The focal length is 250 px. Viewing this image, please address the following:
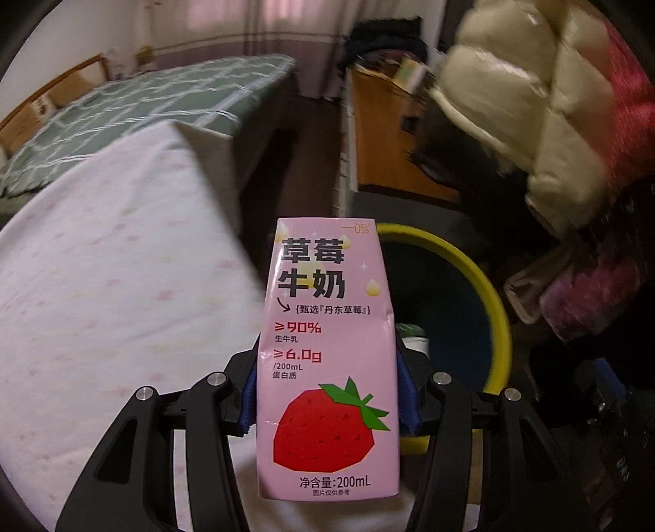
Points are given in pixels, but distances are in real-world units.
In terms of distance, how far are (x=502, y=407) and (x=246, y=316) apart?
0.475 ft

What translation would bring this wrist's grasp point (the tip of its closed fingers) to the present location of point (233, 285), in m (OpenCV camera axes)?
(-0.062, -0.024, 0.034)

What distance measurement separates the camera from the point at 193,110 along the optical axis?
0.715 m

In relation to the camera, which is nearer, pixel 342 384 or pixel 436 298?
pixel 342 384

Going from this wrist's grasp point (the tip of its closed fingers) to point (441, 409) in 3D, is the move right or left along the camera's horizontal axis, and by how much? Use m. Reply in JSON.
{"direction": "right", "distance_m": 0.036}

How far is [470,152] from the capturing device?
0.465 metres

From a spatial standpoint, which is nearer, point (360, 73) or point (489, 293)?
point (489, 293)

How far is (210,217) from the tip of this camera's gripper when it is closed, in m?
0.142

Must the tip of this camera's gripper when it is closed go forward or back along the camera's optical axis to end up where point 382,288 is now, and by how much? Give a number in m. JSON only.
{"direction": "back", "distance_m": 0.030}

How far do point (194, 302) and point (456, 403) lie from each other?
15.8 cm

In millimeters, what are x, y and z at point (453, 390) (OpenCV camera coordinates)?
(42, 39, 67)

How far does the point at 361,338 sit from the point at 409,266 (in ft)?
0.765

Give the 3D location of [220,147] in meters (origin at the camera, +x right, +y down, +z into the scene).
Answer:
(-0.171, -0.201, 0.354)

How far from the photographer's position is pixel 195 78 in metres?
1.052

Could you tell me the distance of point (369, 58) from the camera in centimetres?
138.3

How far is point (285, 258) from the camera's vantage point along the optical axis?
107 millimetres

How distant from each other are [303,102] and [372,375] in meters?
2.873

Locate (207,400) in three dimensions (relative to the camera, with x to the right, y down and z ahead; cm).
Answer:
(-3.6, 4.0, 6.4)

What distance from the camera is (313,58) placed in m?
1.878

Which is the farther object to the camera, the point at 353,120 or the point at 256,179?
the point at 256,179

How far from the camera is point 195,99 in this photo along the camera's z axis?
0.797 m

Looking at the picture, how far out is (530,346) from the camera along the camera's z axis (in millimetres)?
326

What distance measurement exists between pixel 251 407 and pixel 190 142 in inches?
13.96

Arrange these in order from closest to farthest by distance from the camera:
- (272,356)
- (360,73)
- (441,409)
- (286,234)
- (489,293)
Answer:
(441,409), (272,356), (286,234), (489,293), (360,73)

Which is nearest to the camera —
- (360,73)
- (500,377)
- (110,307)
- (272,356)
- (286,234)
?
(272,356)

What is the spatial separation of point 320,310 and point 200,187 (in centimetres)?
19.7

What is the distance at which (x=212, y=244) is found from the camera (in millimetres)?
180
